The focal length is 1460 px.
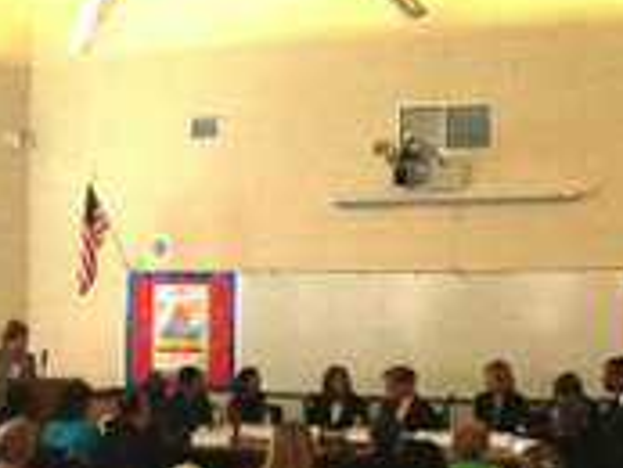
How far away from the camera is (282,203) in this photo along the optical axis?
1384cm

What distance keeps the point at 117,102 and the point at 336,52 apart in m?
2.44

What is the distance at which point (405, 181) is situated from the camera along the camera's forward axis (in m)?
13.2

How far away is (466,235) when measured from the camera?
13.2 m

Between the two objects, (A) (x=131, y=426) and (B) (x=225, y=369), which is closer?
(A) (x=131, y=426)

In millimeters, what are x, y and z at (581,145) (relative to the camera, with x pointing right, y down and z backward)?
(2382, -774, -12854)

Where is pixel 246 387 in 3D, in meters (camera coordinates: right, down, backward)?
(-0.51, 1.21, -11.51)

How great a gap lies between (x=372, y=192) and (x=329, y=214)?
1.59 ft

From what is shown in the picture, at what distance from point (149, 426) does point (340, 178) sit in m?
4.96

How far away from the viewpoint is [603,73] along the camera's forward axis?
504 inches

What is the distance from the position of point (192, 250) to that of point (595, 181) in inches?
156

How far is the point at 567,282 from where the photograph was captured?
42.0 ft

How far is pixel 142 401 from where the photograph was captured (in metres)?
9.29

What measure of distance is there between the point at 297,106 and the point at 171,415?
406cm

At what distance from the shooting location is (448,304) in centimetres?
1314

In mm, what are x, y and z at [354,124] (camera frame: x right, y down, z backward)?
(406, -1014, -13600)

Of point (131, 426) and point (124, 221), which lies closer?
point (131, 426)

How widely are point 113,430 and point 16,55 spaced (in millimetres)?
7241

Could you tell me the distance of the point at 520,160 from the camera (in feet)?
42.8

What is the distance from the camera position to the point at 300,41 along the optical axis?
1384 centimetres
